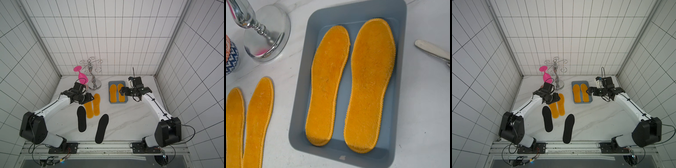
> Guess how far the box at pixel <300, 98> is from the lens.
298 millimeters
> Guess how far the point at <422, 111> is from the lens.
249 millimeters
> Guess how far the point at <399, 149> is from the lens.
243 millimeters
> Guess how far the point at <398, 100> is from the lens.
264 millimeters
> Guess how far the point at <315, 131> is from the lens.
285 millimeters
